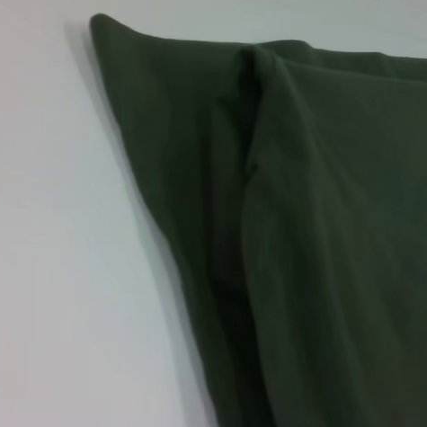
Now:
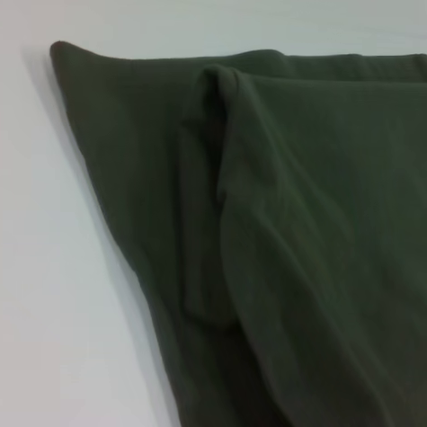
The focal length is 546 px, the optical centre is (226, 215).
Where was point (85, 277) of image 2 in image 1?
[117, 238]
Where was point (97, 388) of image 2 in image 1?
[126, 342]
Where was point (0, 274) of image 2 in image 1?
[37, 228]
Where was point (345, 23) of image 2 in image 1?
[369, 24]
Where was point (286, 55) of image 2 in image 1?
[314, 48]
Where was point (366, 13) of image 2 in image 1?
[389, 15]
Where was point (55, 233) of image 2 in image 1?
[89, 194]
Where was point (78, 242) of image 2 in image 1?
[111, 205]
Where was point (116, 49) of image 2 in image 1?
[151, 29]
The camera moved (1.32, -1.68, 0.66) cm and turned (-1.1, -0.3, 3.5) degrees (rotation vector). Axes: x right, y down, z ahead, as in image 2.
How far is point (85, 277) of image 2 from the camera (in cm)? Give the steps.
Same point in image 1: (117, 238)
Lens distortion: small
Without the rotation = (117, 238) rotated by (1.1, 0.3, -3.5) degrees = (121, 234)
Parallax in y = 234 - 277 = -43 px
Pixels from centre = 234 - 215 = 19 px
Depth = (focal length × move down - pixels from centre × move ahead) / parallax = (546 × (-1.68) - 19 × 0.66) / (-43) = (-917.28 - 12.54) / (-43) = -929.82 / (-43) = 21.6 cm
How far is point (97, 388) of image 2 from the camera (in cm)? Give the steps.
Same point in image 1: (126, 342)
Lens distortion: small
Without the rotation = (126, 342) rotated by (1.1, 0.3, -3.5) degrees = (137, 337)
Parallax in y = 337 - 388 = -51 px
Pixels from centre = 337 - 215 = 122 px
Depth = (focal length × move down - pixels from centre × move ahead) / parallax = (546 × (-1.68) - 122 × 0.66) / (-51) = (-917.28 - 80.52) / (-51) = -997.8 / (-51) = 19.6 cm
